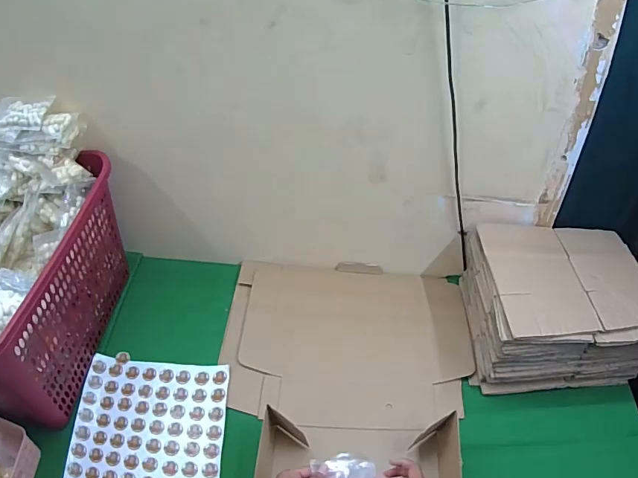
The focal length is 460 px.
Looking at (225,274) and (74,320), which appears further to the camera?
(225,274)

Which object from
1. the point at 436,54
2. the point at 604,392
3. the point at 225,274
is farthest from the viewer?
the point at 225,274

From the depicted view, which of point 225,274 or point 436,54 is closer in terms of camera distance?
point 436,54

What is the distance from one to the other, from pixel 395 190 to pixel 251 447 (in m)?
0.572

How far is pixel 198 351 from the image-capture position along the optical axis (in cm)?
91.4

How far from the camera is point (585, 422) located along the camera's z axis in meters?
0.743

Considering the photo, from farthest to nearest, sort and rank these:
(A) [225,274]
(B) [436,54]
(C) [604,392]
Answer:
1. (A) [225,274]
2. (C) [604,392]
3. (B) [436,54]

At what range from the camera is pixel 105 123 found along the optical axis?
34.03 inches

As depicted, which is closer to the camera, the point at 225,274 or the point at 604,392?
the point at 604,392

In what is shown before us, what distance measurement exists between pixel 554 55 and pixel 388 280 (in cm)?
62.3

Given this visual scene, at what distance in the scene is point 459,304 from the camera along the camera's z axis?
3.292 feet

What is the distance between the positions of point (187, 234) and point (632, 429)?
1082 millimetres

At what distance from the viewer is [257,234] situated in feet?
3.375

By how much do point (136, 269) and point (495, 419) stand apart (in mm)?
860

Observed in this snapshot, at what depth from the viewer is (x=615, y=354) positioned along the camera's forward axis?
778 millimetres

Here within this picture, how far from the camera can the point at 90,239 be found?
813 millimetres

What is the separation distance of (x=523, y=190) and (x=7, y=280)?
1.017 metres

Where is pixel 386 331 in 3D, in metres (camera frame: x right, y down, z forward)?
(0.141, 0.194, 0.939)

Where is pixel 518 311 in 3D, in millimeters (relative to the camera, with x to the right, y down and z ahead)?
(358, 131, 762)

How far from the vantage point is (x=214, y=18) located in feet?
2.336

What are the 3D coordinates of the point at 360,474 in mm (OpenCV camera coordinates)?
(55, 337, 592)

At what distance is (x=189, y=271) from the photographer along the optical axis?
3.463ft

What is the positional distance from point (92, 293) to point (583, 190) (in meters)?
1.042
